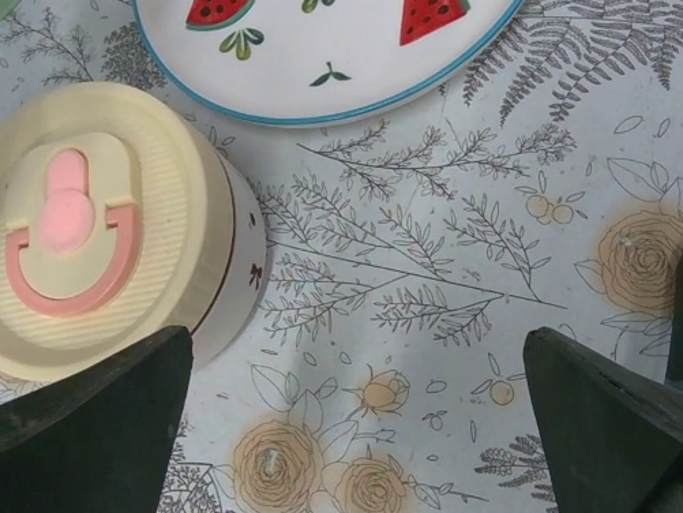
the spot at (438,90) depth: 10.4 in
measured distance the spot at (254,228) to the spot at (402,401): 3.7 in
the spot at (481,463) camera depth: 8.8 in
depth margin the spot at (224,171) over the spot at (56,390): 5.1 in
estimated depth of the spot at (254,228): 9.8 in
